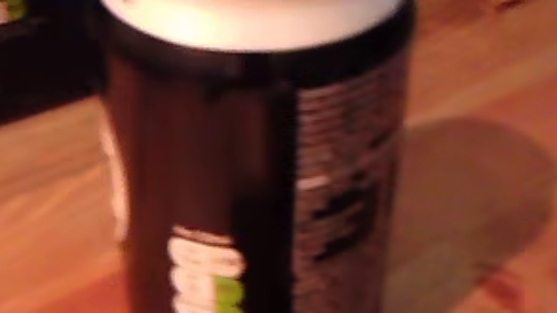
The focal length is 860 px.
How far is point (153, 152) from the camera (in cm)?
16.3
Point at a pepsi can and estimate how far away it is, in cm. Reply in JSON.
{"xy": [253, 27], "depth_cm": 14.5}
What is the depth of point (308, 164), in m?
0.160
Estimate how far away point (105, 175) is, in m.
0.281
